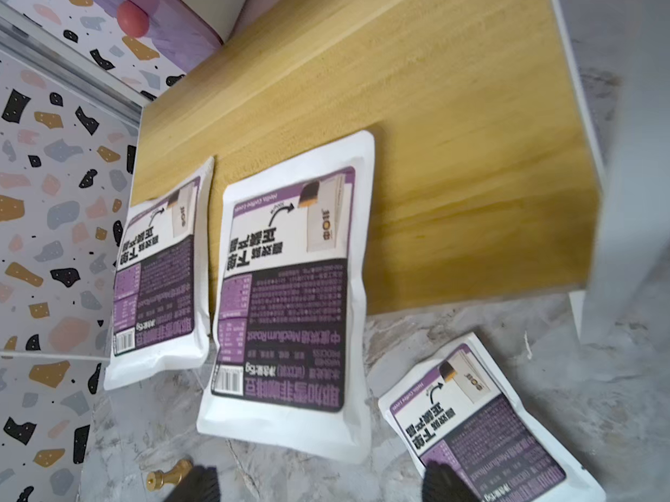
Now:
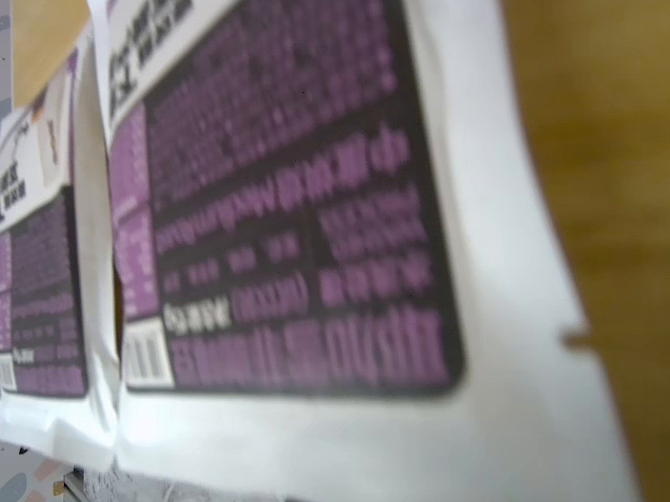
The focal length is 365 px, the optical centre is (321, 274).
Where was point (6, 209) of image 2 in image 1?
[139, 251]
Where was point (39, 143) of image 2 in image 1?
[172, 217]
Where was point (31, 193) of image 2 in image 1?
[162, 241]
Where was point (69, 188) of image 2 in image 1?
[192, 235]
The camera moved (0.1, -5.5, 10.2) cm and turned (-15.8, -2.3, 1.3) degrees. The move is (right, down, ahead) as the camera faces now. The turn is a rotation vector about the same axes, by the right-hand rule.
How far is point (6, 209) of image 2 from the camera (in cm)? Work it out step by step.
Same point in image 1: (139, 251)
Lens distortion: small
Without the rotation = (139, 251) rotated by (15.8, 2.3, -1.3) degrees = (146, 151)
Parallax in x = 146 - 6 = 140 px
Pixels from centre = 146 - 321 = -175 px
Depth = (focal length · move right - pixels from centre · move ahead) / parallax = (365 · 0.1 - (-175) · 10.2) / 140 = (36.5 - (-1785)) / 140 = 1821.5 / 140 = 13.0 cm
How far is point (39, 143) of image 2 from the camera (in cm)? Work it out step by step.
Same point in image 1: (172, 217)
Lens distortion: small, but non-square pixels can throw off triangulation
Depth by eye ≈ 11.2 cm
